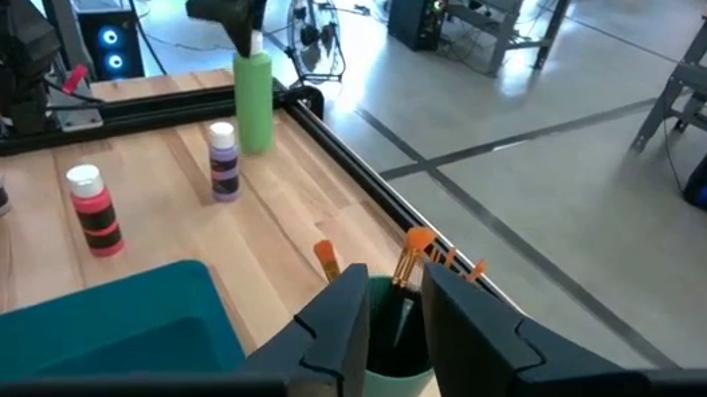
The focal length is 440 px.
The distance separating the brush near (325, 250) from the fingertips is 18 cm.
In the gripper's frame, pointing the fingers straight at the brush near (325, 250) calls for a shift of 3 cm to the left and 7 cm down.
